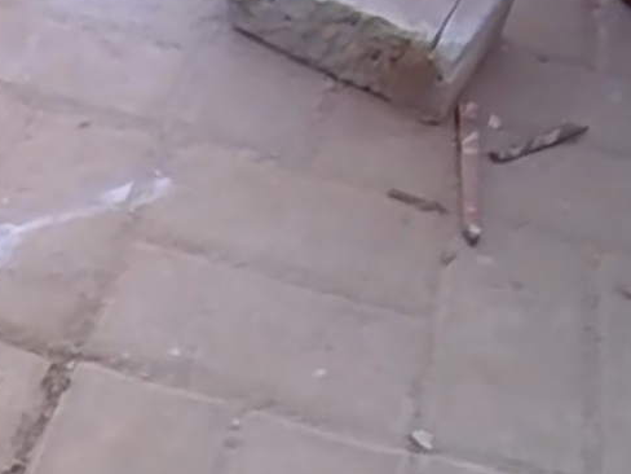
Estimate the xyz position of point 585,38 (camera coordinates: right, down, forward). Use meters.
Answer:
(0.217, -0.161, 0.822)

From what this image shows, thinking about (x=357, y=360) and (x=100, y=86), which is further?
(x=100, y=86)

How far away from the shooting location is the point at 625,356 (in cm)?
63.2

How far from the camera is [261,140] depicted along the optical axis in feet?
2.400

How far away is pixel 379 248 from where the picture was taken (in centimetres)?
66.8

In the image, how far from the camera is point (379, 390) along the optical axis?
1.930 ft

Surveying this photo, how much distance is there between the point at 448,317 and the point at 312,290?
8.8 cm

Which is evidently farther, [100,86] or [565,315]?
[100,86]

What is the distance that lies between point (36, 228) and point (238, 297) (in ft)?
0.465

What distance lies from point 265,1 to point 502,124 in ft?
0.671

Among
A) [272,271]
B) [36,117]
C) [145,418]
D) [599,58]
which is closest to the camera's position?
[145,418]

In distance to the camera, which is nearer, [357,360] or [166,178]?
[357,360]

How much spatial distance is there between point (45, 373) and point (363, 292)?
210mm

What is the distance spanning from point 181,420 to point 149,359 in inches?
1.73

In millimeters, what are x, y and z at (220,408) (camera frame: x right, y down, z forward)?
(-55, 100, 567)

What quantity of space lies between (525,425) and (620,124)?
0.299 metres

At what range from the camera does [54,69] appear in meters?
0.747

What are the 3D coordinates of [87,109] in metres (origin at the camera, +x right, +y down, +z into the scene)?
(-0.169, -0.095, 0.717)

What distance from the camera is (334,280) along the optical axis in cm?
64.5

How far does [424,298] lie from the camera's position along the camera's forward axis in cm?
64.6

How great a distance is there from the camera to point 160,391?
0.567 m

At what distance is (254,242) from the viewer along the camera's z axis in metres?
0.654

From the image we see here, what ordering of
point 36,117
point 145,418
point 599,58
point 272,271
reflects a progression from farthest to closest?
point 599,58 → point 36,117 → point 272,271 → point 145,418
